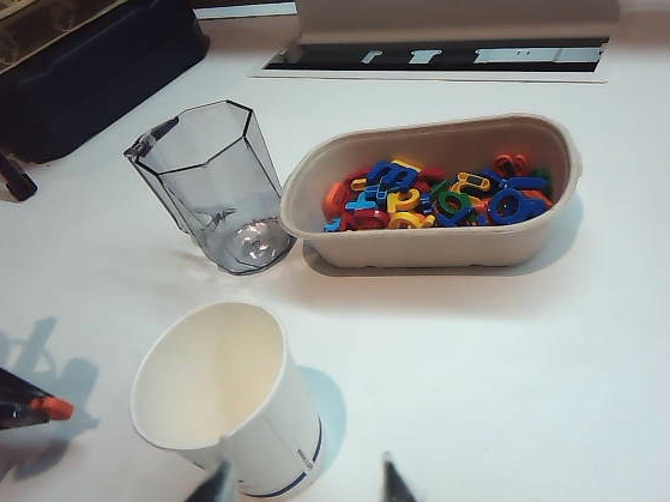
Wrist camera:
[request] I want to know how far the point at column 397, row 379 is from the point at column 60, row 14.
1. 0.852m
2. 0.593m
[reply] 2. 0.593m
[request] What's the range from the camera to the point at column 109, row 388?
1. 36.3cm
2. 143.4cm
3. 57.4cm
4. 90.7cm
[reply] 1. 36.3cm
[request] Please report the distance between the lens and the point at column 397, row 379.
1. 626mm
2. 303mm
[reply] 2. 303mm
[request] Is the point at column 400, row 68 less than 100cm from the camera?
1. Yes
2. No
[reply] 1. Yes
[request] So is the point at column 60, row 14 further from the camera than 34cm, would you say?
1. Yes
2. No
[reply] 1. Yes
